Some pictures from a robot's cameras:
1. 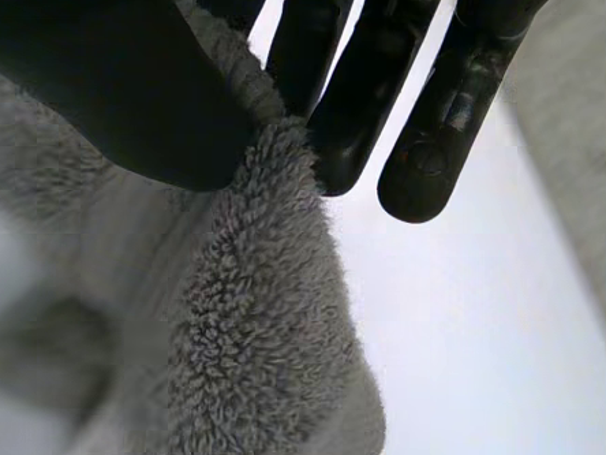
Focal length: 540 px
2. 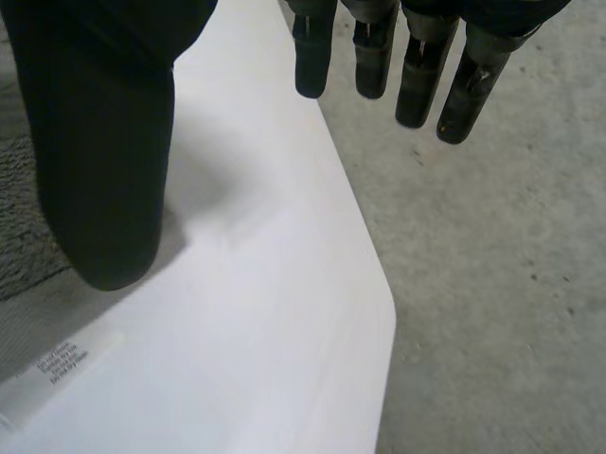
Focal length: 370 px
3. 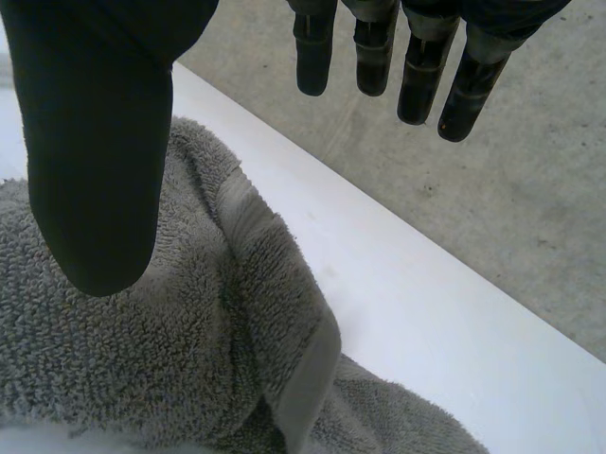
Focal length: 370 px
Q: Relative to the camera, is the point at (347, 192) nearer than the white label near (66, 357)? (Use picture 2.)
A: No
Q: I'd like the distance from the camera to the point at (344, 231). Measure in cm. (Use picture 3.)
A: 53.9
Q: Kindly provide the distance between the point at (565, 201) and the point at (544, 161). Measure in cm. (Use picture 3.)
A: 7.1
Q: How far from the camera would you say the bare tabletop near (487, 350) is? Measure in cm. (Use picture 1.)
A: 44.4
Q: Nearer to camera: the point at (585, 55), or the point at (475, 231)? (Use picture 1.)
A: point at (475, 231)
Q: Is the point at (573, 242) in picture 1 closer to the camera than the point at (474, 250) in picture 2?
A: No
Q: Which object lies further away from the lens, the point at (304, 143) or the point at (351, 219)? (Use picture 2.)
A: point at (351, 219)
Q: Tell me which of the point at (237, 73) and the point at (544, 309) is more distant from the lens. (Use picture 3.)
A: point at (237, 73)
